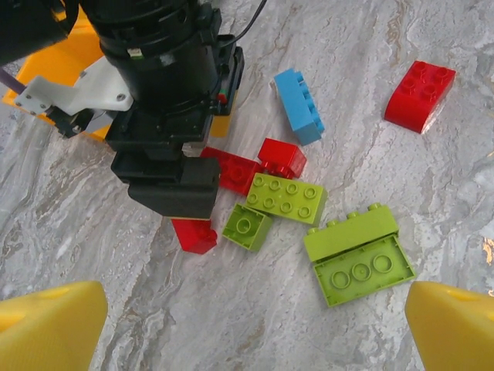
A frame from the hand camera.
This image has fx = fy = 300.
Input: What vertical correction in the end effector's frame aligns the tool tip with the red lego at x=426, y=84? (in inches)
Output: 1.7 in up
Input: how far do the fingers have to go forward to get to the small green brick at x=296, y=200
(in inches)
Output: 5.9 in
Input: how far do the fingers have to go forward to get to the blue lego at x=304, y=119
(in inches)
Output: 7.3 in
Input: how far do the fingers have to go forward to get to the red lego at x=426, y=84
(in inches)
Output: 6.8 in
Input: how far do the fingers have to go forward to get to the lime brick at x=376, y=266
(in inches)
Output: 4.0 in
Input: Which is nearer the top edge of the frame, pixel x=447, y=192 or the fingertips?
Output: Pixel x=447, y=192
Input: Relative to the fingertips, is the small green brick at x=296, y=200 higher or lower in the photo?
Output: Higher
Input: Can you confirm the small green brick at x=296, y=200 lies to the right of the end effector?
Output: Yes
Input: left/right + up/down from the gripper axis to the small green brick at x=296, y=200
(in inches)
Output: 1.3 in to the right, 1.8 in down
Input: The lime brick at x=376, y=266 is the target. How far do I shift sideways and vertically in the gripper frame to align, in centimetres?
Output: 8.7 cm to the right, 7.2 cm down
